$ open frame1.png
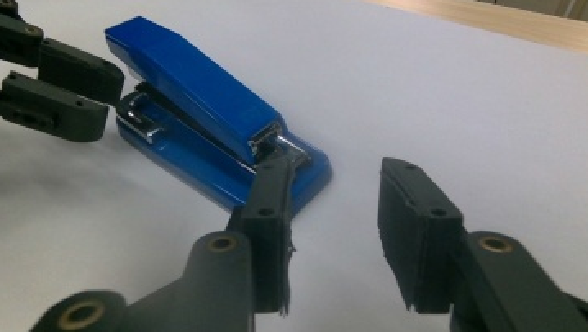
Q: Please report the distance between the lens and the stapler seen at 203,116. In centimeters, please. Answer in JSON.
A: {"result_cm": 16.1}
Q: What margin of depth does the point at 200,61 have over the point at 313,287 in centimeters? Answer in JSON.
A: {"result_cm": 2.9}
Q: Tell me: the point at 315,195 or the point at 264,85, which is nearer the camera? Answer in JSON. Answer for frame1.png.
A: {"result": "point at 315,195"}
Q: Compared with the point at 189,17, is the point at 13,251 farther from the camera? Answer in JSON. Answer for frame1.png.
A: {"result": false}
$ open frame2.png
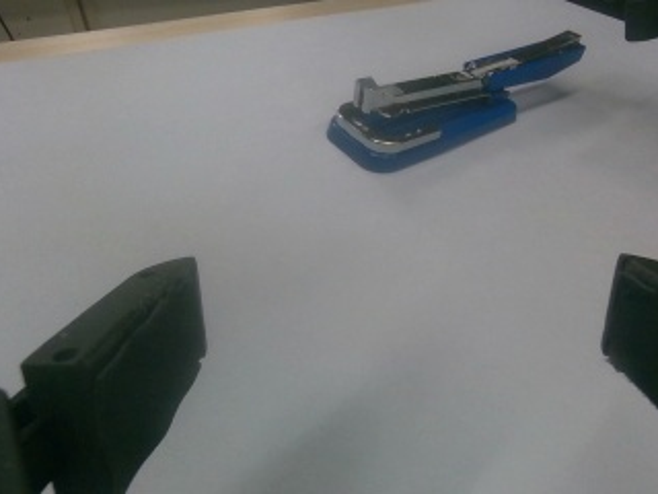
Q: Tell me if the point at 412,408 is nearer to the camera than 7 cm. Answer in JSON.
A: {"result": false}
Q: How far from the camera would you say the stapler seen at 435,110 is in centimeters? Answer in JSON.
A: {"result_cm": 27.2}
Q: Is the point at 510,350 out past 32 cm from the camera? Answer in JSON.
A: {"result": false}
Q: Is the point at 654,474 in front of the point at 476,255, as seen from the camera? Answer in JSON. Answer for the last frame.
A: {"result": true}
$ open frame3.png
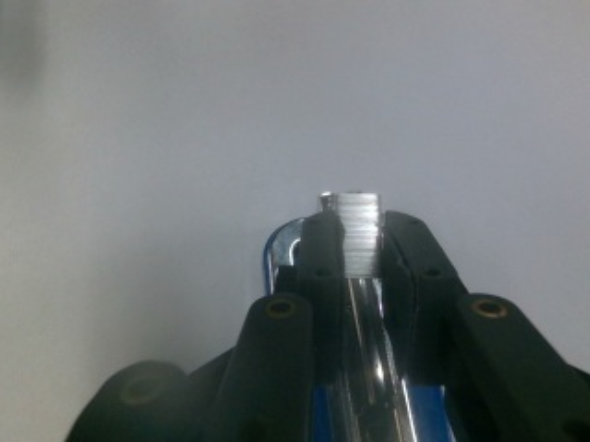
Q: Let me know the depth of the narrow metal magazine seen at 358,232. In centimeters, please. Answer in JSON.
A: {"result_cm": 10.2}
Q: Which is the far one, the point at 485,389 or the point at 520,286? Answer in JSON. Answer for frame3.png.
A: {"result": "point at 520,286"}
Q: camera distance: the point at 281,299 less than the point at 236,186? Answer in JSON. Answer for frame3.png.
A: {"result": true}
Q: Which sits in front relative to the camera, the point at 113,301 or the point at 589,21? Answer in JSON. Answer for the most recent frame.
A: {"result": "point at 113,301"}
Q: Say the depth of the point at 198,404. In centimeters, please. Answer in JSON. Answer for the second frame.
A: {"result_cm": 15.4}
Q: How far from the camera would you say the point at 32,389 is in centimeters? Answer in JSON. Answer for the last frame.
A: {"result_cm": 14.9}
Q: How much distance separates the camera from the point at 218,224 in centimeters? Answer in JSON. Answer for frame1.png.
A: {"result_cm": 16.3}
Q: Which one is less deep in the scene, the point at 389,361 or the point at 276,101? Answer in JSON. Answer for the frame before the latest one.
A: {"result": "point at 389,361"}
